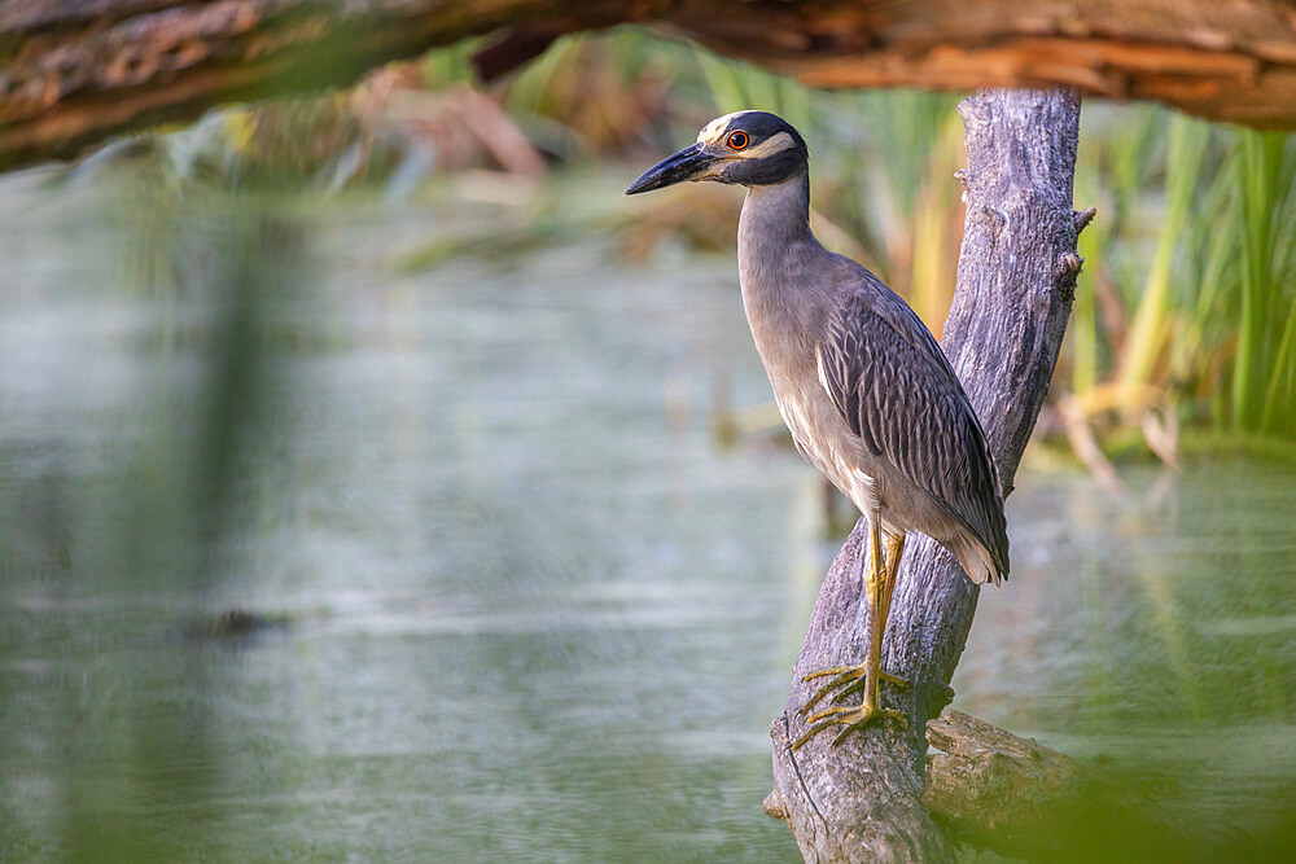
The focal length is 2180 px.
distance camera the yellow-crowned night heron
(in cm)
169 centimeters
